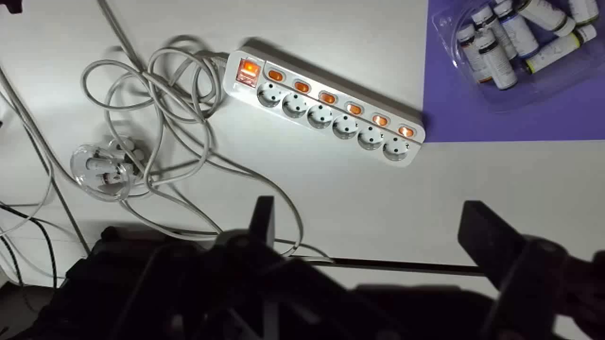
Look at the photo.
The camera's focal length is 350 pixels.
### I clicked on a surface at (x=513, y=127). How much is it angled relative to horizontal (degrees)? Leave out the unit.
1

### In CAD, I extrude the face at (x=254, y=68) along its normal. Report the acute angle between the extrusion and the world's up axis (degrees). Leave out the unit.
1

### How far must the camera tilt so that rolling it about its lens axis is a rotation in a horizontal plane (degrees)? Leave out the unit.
31

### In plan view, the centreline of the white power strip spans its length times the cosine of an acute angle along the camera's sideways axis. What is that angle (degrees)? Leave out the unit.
20

